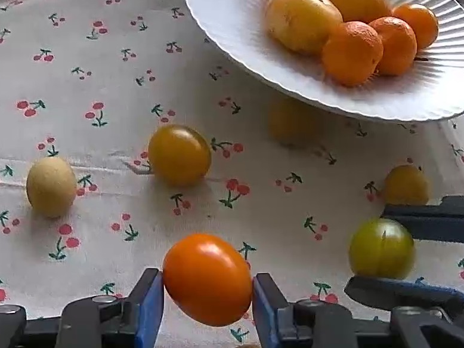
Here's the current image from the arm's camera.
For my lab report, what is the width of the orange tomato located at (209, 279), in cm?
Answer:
roughly 3.5 centimeters
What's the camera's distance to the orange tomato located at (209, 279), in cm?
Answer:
roughly 14.6 centimeters
